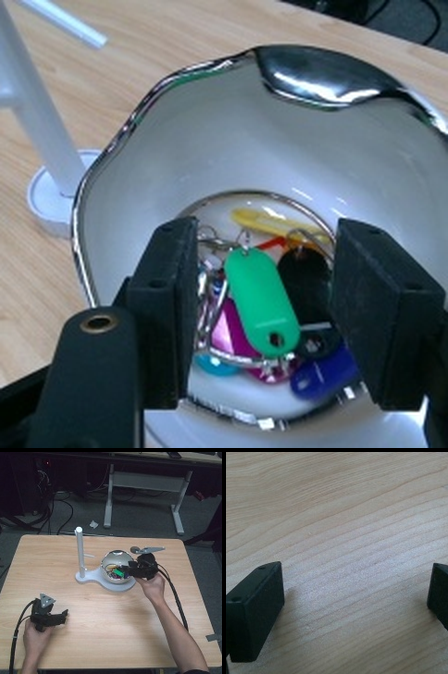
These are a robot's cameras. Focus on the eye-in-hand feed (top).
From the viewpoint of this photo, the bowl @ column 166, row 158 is 182 mm away.
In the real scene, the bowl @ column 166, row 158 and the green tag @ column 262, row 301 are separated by 71 mm, point to point.
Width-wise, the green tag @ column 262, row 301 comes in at 20 mm.
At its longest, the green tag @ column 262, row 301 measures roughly 48 mm.
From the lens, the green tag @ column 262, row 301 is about 168 mm away.
